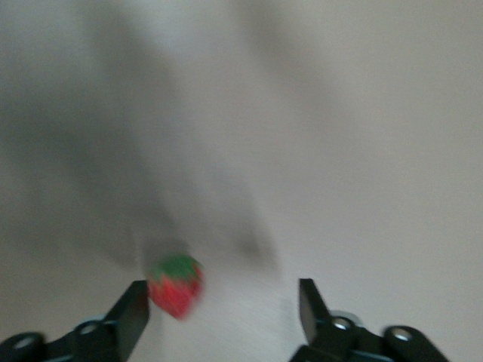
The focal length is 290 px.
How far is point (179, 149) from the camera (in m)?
0.19
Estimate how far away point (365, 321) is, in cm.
19.4
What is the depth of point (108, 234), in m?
0.18
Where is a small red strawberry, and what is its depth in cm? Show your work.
Pixel: (175, 280)
Endpoints: (159, 307), (192, 258)
Size in the image = √((192 − 159)² + (307 − 258)²) = 59 px
Actual size ≈ 3.4 cm
Distance from the camera = focal length × actual size ÷ size in the image = 290 × 3.4 ÷ 59 = 16.7 cm
